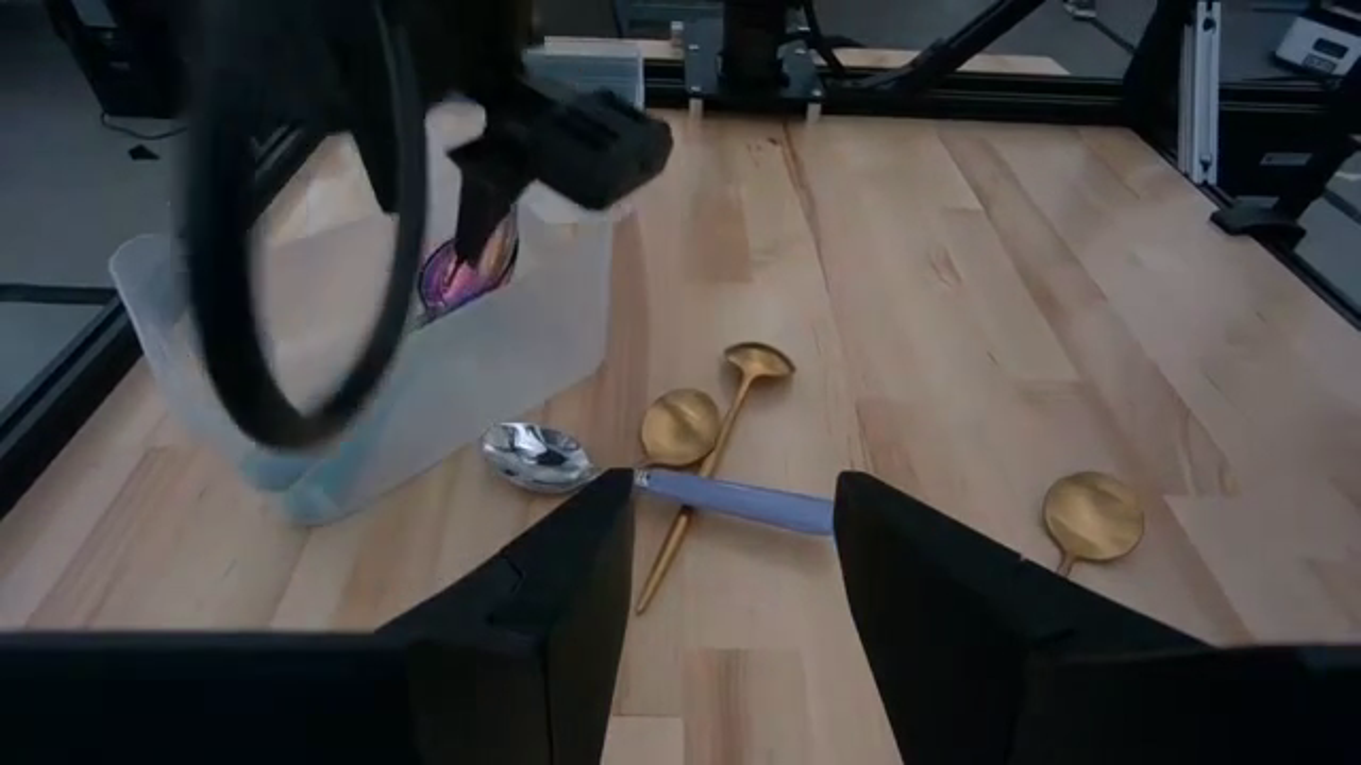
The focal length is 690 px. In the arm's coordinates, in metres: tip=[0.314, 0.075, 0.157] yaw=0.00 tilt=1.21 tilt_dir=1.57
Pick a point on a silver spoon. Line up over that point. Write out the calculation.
Silver spoon: at (536, 455)
Going straight down, the gripper lands: below the picture
Offset right in the picture ≈ -0.077 m
Offset up in the picture ≈ 0.148 m
Picture right, in the arm's axes = (cos(yaw), sin(yaw)) = (cos(0.00), sin(0.00)) = (1.000, 0.000)
Picture up, in the arm's axes = (-sin(yaw), cos(yaw)) = (0.000, 1.000)
Move = offset right × picture right + offset up × picture up = -0.077 × (1.000, 0.000) + 0.148 × (0.000, 1.000) = (-0.077, 0.148) m
Target = tip + move = (0.314, 0.075) + (-0.077, 0.148) = (0.237, 0.223) m
Distance to move = √((-0.077)² + 0.148²) = 0.167 m
Already lined up (within 0.02 m)? 0.167 ≥ 0.02, so no
